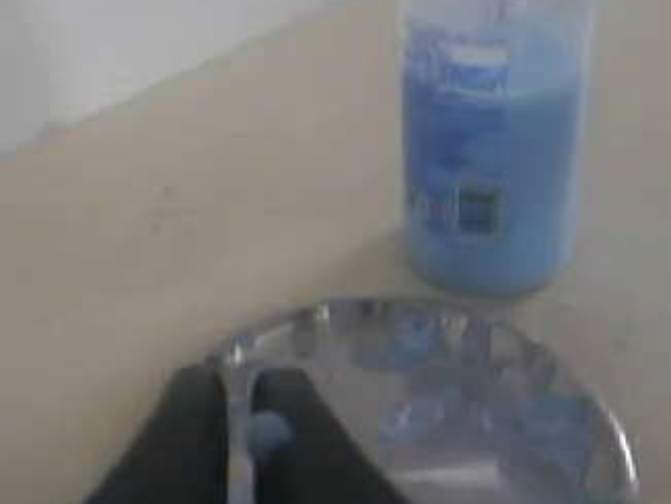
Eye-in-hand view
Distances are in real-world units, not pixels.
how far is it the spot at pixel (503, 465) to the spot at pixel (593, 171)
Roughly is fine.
23 centimeters
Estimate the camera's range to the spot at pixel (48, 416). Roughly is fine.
48 centimeters
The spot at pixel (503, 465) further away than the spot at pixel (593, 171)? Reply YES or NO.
NO
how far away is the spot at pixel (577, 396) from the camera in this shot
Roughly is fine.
46 centimeters
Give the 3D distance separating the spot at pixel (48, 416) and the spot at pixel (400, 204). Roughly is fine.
24 centimeters
